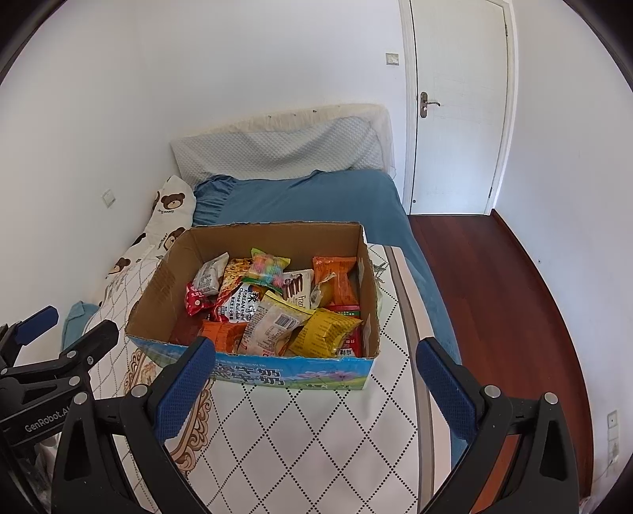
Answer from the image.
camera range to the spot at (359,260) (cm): 39
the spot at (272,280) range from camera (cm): 38
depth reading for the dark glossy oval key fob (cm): no dark glossy oval key fob in view
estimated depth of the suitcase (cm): no suitcase in this image
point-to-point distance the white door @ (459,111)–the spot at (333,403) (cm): 162
